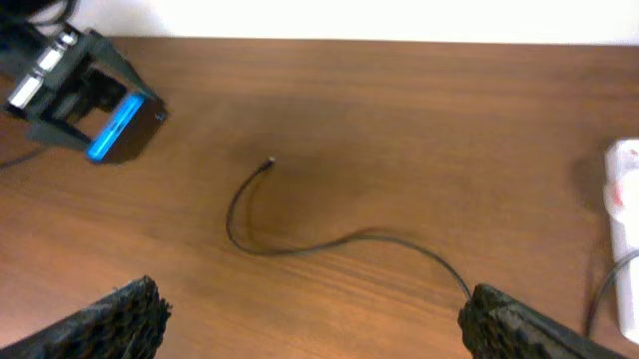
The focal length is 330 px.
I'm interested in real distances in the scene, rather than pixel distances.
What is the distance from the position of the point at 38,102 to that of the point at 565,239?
542 mm

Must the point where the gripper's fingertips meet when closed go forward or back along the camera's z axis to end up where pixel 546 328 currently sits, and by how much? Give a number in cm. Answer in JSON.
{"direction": "back", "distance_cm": 3.0}

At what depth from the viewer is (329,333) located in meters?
0.332

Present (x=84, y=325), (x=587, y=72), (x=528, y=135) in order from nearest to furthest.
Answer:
(x=84, y=325) < (x=528, y=135) < (x=587, y=72)

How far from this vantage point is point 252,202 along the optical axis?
436mm

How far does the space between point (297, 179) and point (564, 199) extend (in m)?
0.315

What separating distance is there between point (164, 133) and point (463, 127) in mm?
470

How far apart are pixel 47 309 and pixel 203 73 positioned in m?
0.442

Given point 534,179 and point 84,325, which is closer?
point 84,325

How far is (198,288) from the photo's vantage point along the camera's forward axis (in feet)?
1.269

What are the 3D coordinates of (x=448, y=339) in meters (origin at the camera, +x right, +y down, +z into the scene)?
(0.127, 0.155, 0.308)

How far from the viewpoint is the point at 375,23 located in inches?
21.16

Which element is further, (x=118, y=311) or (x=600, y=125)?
(x=600, y=125)

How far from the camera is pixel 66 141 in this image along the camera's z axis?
31.2cm

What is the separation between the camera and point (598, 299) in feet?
0.986

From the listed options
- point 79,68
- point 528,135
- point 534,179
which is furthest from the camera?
point 528,135

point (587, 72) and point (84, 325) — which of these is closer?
point (84, 325)

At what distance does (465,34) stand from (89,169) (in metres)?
0.652

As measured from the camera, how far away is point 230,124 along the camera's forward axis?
1.727 feet

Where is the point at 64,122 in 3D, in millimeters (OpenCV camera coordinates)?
(-268, -60, 341)

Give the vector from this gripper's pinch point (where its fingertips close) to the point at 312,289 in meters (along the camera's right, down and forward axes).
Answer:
(-0.005, 0.089, 0.264)

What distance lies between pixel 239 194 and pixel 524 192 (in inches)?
13.94

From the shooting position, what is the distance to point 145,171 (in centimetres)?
51.0

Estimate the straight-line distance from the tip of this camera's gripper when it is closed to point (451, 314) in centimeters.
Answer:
27.9

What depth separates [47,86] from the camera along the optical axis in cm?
29.4

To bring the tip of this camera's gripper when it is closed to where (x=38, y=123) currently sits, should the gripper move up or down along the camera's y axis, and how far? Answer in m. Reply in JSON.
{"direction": "up", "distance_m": 0.086}

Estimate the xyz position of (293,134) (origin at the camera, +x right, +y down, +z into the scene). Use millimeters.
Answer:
(-35, -67, 488)
